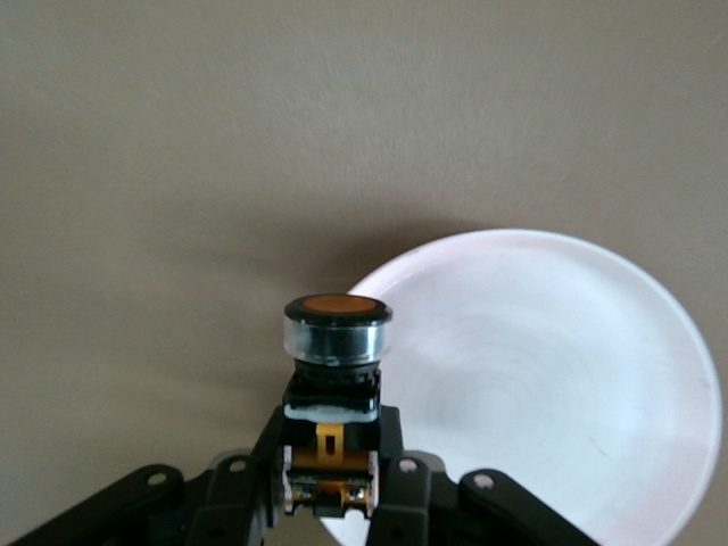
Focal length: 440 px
the spot at <689, 299>/the spot at <397, 425> closer to camera - the spot at <397, 425>
range offset the spot at <667, 403> behind the orange switch seen at <333, 394> - 6 cm
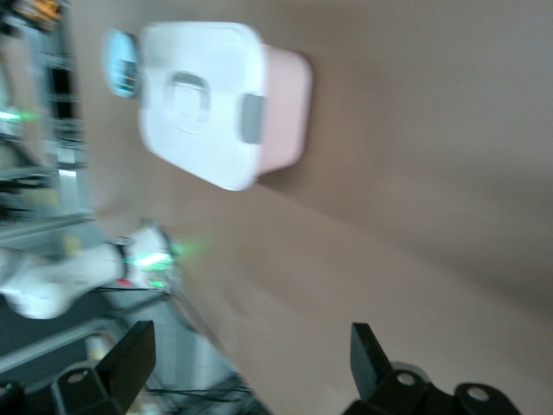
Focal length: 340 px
the spot at <246, 308>/the white lidded container seen at <203, 100> closer to camera - the white lidded container seen at <203, 100>
